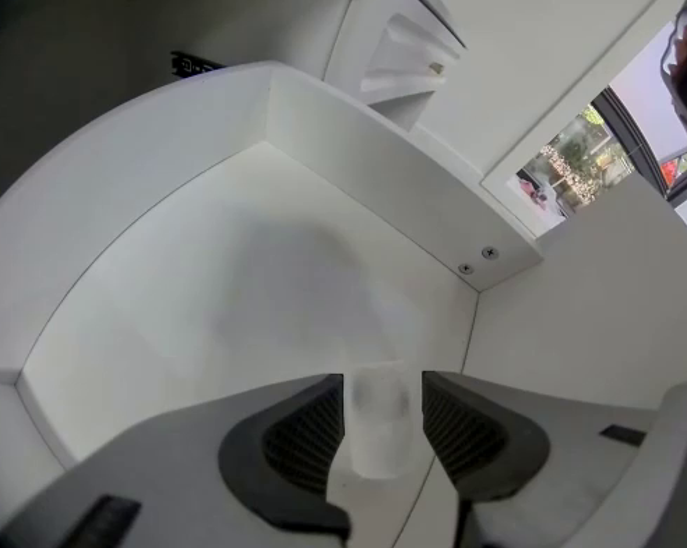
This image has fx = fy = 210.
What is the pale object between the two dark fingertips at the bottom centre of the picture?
It is a small white cylinder-shaped object.
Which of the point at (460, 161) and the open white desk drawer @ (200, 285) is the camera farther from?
The point at (460, 161).
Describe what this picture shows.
A gripper with dark ribbed fingertips reaches into a white open drawer, with a small white cylindrical object between its fingers and part of a bright, colourful scene visible at the upper right.
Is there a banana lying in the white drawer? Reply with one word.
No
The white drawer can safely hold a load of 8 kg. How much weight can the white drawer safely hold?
The white drawer can safely hold 8 kg.
